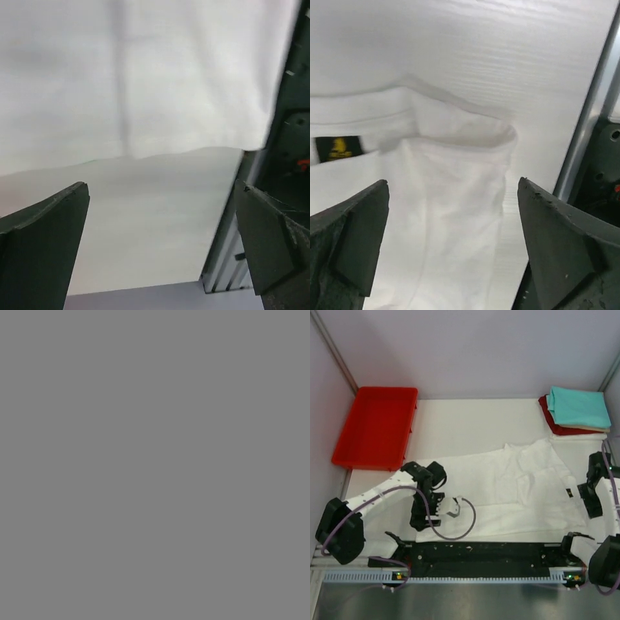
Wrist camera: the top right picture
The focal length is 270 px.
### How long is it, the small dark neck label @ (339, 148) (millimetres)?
Roughly 37 millimetres

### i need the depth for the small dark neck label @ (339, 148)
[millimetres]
Roughly 221 millimetres

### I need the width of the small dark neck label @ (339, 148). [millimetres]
Roughly 19 millimetres

